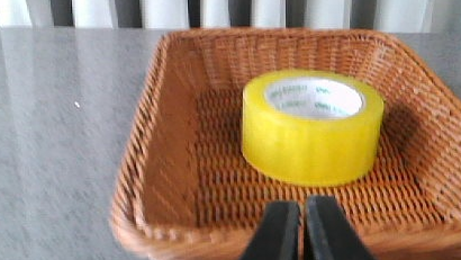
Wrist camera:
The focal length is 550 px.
1. Ignoring the half of the frame that the tape is in, which half remains to look at, left or right?
1) left 2) right
1) left
2. Would lifting the tape straight up in the picture leave it on the right side of the image?
1) no 2) yes
2) yes
3. After exchanging the two side halves of this picture, would the right half contain the part of the brown wicker basket at column 446, row 200?
1) no 2) yes
1) no
